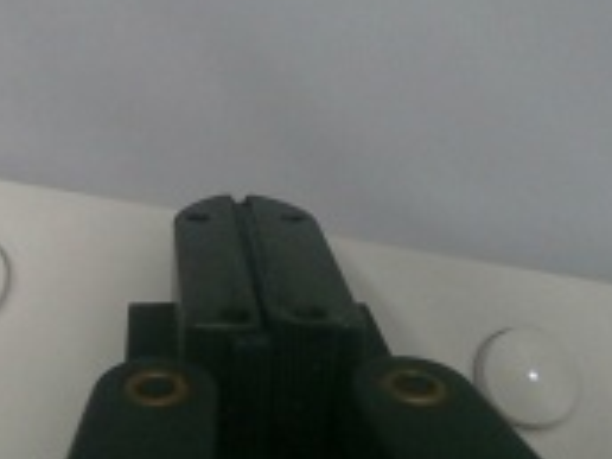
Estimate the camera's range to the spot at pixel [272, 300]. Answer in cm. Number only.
7.9

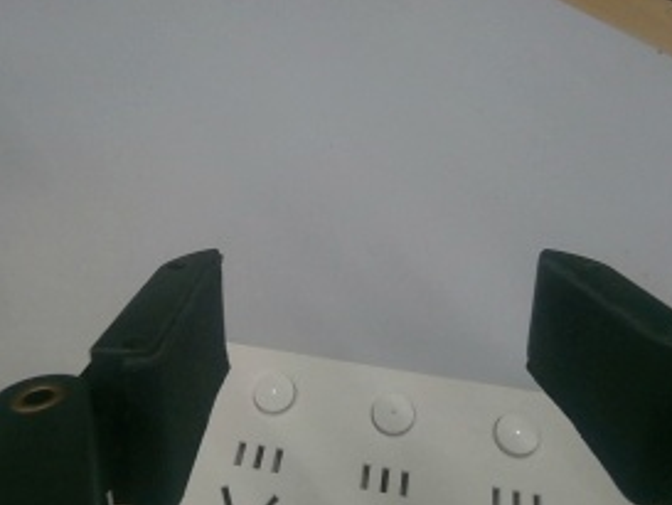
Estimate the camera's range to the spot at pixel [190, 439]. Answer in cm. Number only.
7.9

